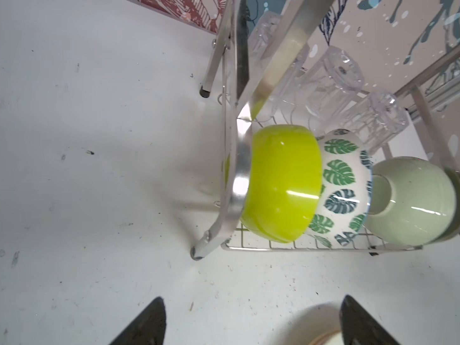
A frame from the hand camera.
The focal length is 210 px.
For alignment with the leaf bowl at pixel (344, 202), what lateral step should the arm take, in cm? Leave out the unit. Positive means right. 8.2
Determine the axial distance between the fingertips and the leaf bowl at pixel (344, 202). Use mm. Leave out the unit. 96
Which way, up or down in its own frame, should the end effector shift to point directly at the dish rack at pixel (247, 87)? up
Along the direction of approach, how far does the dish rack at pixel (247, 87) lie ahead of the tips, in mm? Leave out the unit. 87
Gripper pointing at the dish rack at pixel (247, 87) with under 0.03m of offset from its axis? no
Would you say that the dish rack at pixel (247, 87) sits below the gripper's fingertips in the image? no
